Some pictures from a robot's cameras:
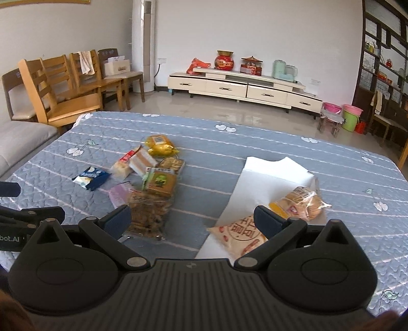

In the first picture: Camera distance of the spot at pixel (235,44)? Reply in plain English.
Roughly 2.41 m.
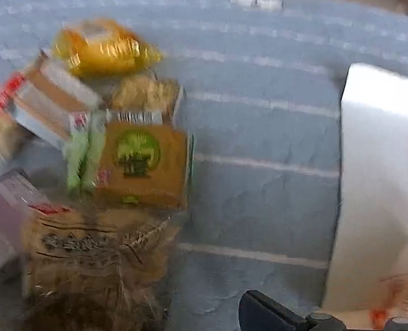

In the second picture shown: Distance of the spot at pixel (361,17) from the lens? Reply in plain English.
0.39 m or so.
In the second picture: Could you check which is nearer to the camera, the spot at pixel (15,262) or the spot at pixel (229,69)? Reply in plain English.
The spot at pixel (15,262) is closest.
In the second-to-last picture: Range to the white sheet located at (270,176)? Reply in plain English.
About 0.37 m from the camera.
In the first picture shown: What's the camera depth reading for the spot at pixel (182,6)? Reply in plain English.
Roughly 2.26 m.
